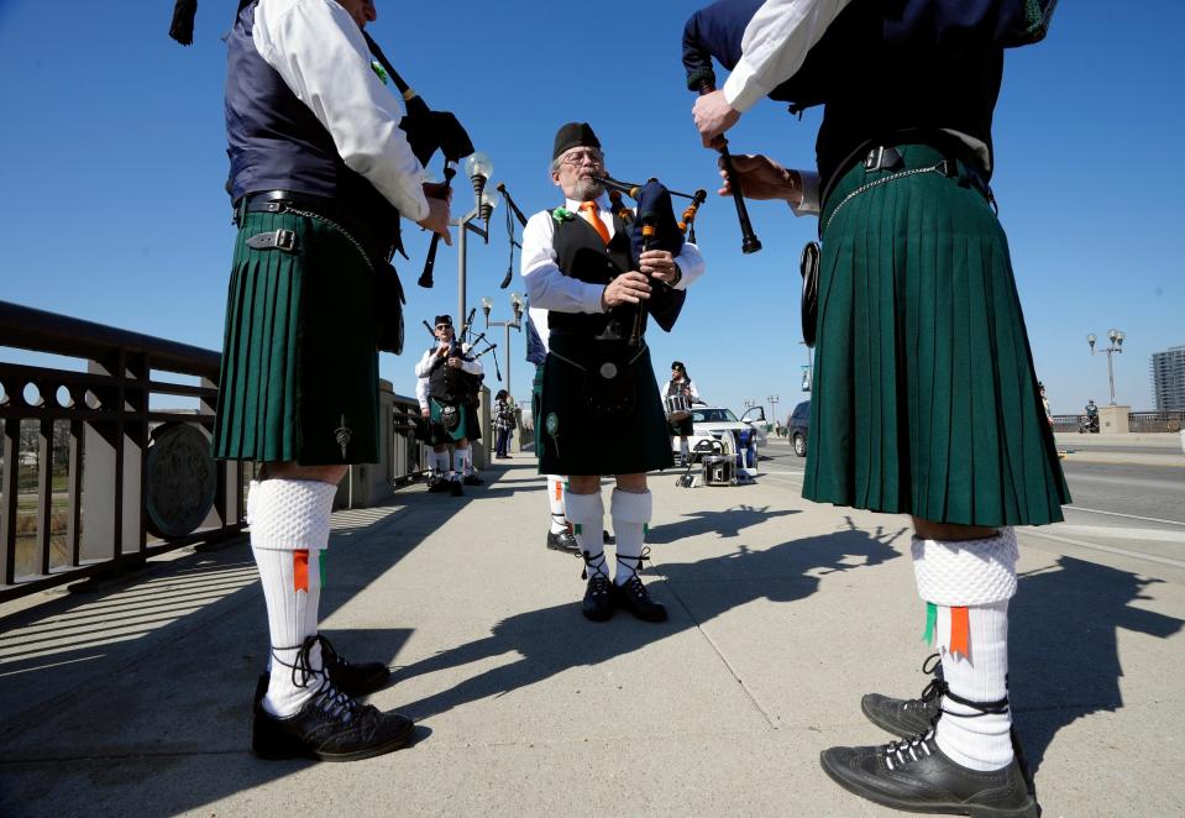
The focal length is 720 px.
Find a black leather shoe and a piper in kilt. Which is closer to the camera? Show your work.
Black leather shoe: pixel (329, 730), depth ≈ 134.8 cm
Piper in kilt: pixel (601, 367), depth ≈ 217.1 cm
Depths: 134.8 < 217.1
Answer: black leather shoe
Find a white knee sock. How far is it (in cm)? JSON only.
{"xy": [971, 639], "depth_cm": 120.3}
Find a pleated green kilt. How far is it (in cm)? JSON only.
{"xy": [924, 361], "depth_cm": 120.7}
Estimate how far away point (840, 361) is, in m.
1.288
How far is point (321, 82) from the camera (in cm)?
132.5
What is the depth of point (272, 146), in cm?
142.5
